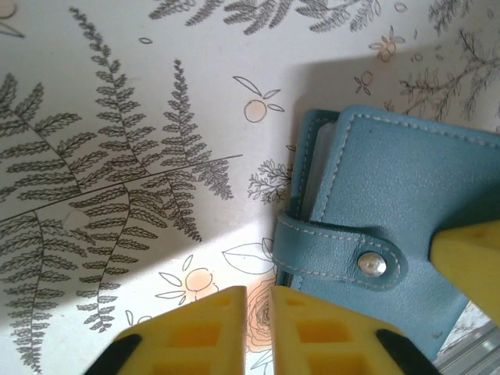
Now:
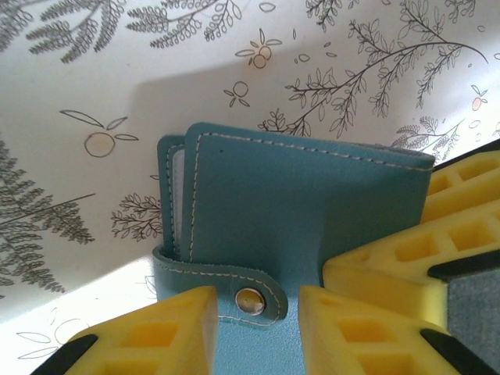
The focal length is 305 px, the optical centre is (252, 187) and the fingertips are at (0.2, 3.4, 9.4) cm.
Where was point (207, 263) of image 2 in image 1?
[337, 228]
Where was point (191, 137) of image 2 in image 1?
[345, 117]
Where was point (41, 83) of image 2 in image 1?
[225, 49]
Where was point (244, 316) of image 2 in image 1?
[360, 277]
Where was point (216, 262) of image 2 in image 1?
[345, 227]
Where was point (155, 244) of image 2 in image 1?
[277, 209]
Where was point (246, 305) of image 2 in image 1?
[366, 268]
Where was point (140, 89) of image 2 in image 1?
[295, 67]
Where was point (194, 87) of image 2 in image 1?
[333, 71]
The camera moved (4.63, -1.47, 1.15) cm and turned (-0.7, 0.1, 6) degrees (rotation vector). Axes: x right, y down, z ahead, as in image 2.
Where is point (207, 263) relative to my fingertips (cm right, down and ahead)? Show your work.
In image 1: (337, 228)
Lens distortion: small
Corrected for the turn = (337, 228) rotated by (0.7, -0.1, -6) degrees = (340, 215)
Shift in x = 340 − 207 = 133 px
Pixels from centre = 340 − 252 = 88 px
Depth = (focal length × move right − pixels from centre × move ahead) ÷ shift = (305 × 4.63 − 88 × 1.15) ÷ 133 = (1412.15 − 101.2) ÷ 133 = 1310.95 ÷ 133 = 9.9 cm
Right of the camera = (x − centre x) × depth ÷ focal length = (207 − 252) × 9.9 ÷ 305 = -1.5 cm
Down from the camera = (y − centre y) × depth ÷ focal length = (263 − 187) × 9.9 ÷ 305 = 2.5 cm
From the fingertips = (right, down, depth) − fingertips = (-1.5, 2.5, 9.9) − (0.2, 3.4, 9.4) = (-1.7, -0.9, 0.5) cm
Would the fingertips close on that exact spot? maybe
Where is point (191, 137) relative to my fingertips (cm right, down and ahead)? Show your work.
In image 1: (345, 117)
Lens distortion: small
Corrected for the turn = (345, 117) rotated by (0.7, -0.1, -6) degrees = (337, 104)
Shift in x = 337 − 191 = 146 px
Pixels from centre = 337 − 252 = 85 px
Depth = (focal length × move right − pixels from centre × move ahead) ÷ shift = (305 × 4.63 − 85 × 1.15) ÷ 146 = (1412.15 − 97.75) ÷ 146 = 1314.4 ÷ 146 = 9.0 cm
Right of the camera = (x − centre x) × depth ÷ focal length = (191 − 252) × 9.0 ÷ 305 = -1.8 cm
Down from the camera = (y − centre y) × depth ÷ focal length = (137 − 187) × 9.0 ÷ 305 = -1.5 cm
From the fingertips = (right, down, depth) − fingertips = (-1.8, -1.5, 9.0) − (0.2, 3.4, 9.4) = (-2.0, -4.9, -0.4) cm
Would the fingertips close on that exact spot? no
